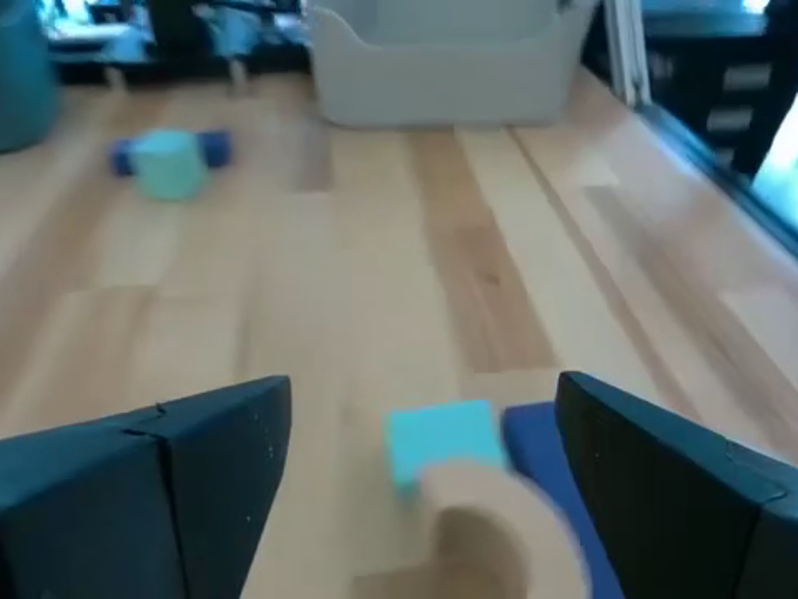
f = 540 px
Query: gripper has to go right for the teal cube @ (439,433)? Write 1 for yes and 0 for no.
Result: 1
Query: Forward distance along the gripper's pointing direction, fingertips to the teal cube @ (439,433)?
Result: 53 millimetres in the pointing direction.
